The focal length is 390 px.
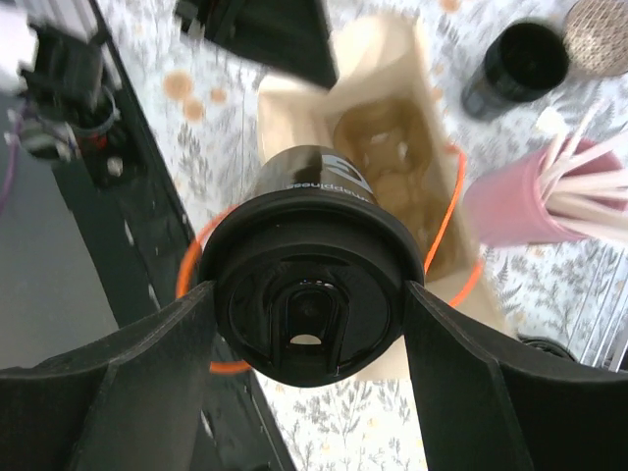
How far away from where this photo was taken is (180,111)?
0.516m

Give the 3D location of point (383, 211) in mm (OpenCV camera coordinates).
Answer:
(25, -10, 138)

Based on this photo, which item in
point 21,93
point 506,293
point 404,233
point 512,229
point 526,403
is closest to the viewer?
point 526,403

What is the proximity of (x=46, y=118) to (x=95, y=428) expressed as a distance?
479mm

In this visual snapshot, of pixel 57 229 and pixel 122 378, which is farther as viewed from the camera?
pixel 57 229

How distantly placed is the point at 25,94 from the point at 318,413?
1.605 ft

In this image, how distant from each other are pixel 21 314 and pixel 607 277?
31.22 inches

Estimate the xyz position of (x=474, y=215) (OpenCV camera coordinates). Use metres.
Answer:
(0.211, -0.032, 0.507)

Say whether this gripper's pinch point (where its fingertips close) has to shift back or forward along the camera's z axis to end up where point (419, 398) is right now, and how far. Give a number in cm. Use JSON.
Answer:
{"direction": "back", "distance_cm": 2.7}

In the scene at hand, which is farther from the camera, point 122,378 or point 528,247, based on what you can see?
point 528,247

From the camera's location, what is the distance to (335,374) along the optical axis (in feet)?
0.509

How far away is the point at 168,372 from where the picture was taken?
3.77 inches

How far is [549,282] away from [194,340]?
22.07 inches

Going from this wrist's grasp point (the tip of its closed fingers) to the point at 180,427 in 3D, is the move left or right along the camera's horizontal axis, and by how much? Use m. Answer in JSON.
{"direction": "left", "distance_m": 0.035}

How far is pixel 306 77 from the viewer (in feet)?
0.780

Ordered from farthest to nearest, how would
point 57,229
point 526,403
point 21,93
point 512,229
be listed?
point 57,229
point 512,229
point 21,93
point 526,403

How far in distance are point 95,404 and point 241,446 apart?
0.487 meters

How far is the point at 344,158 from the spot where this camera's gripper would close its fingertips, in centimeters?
7.6

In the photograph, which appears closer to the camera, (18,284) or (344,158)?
(344,158)

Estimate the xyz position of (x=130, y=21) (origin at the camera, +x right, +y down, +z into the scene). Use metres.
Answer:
(-0.252, -0.299, 0.521)

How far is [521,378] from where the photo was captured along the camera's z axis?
0.063 m

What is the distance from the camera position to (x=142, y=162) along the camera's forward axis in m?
0.506

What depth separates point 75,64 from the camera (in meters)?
0.385

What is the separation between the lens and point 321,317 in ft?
0.480

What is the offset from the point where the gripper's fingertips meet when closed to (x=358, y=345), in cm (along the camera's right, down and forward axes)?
(1.9, 2.3, 0.3)

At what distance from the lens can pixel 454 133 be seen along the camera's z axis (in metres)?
0.545

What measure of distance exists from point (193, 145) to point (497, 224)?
15.80 inches
